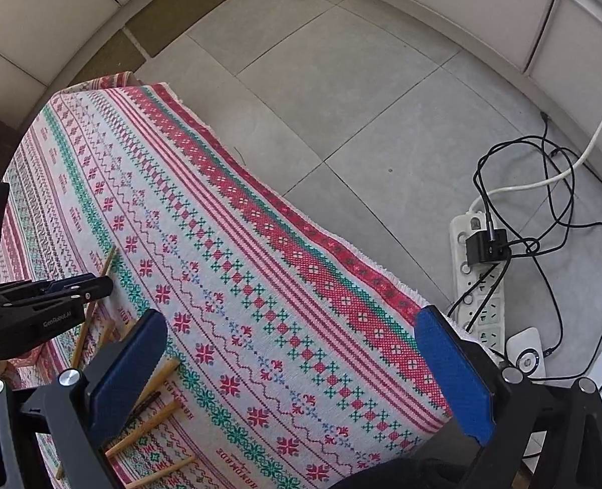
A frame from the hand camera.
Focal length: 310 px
> Distance of the spot at pixel column 541, row 273 from the lens in centimeters?
36.4
> Tell me: the spot at pixel column 484, row 364 or the spot at pixel column 360, row 109, which is nearer the camera?
spot at pixel column 484, row 364
> Range to the spot at pixel column 530, row 168 in centimeters?
39.3
> Where along the depth axis is the spot at pixel column 145, row 451, counting from the camera in centimeters?
20.3
> Please tell me the depth of the spot at pixel column 467, row 18 as seen from the camera. (Unit: centimeters)
35.2
> I'd like the distance from the camera to the spot at pixel column 407, row 299. (Unit: centimeters)
19.5
